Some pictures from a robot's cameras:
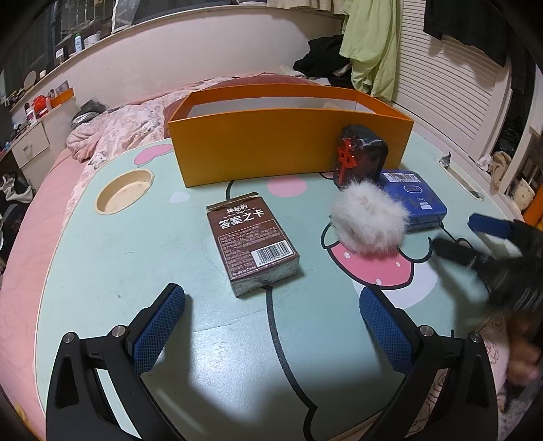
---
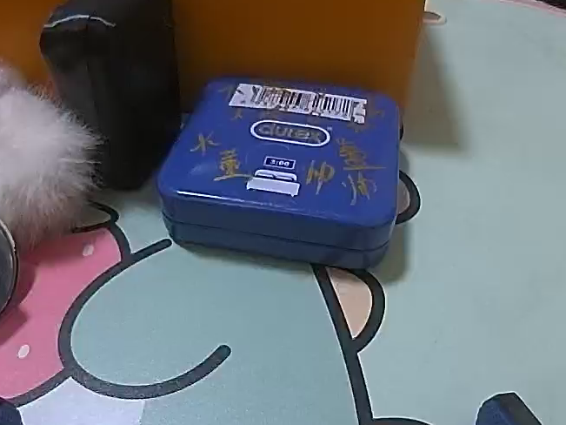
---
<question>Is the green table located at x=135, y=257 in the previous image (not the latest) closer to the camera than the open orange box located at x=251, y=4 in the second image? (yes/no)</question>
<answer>yes</answer>
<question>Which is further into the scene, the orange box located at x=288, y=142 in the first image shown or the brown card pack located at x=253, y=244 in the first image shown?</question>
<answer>orange box</answer>
